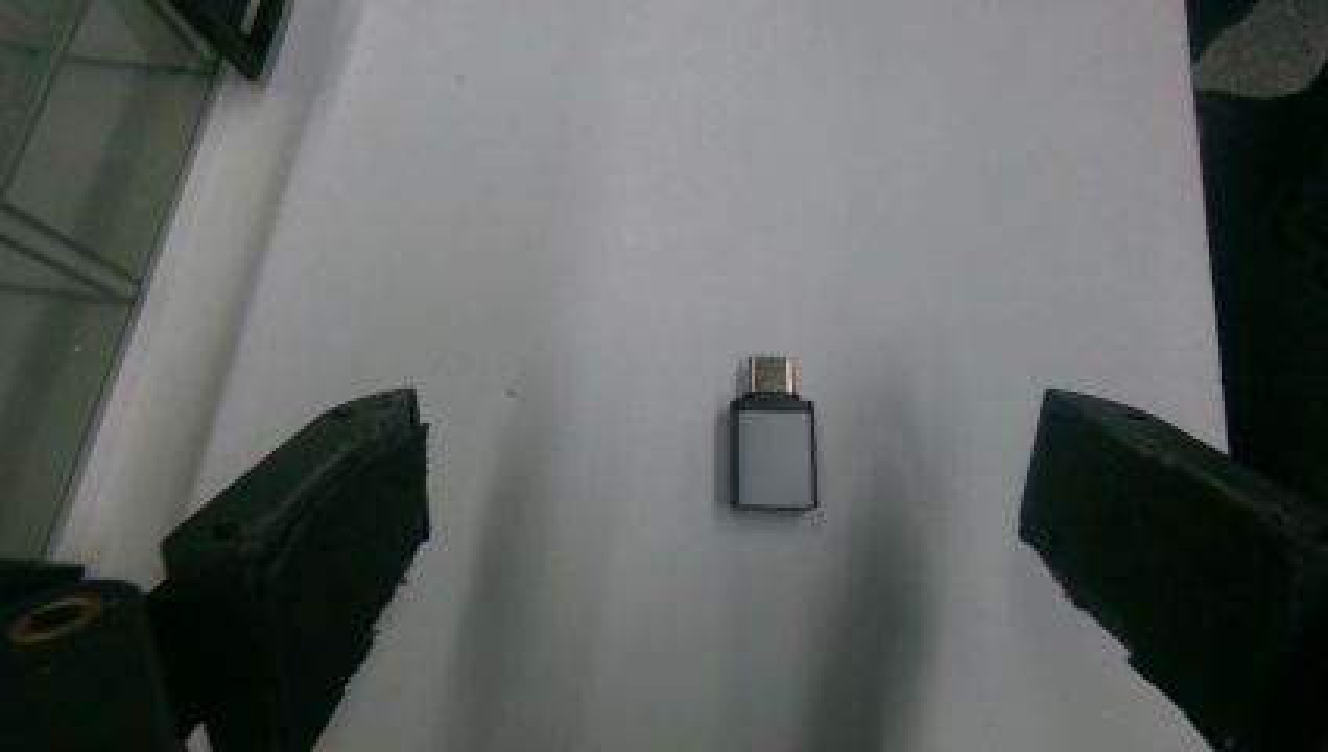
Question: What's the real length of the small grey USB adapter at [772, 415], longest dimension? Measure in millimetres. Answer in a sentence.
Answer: It comes to about 28 mm.

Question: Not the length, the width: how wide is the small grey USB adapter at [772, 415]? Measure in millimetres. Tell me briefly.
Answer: Looks like 14 mm.

